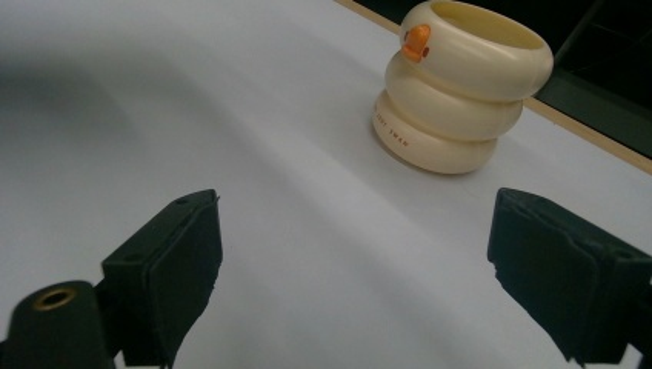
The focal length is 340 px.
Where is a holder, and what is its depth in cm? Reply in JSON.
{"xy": [460, 93], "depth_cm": 21.0}
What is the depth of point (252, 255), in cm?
17.7
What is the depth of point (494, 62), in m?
0.193
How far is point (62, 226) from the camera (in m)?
0.165
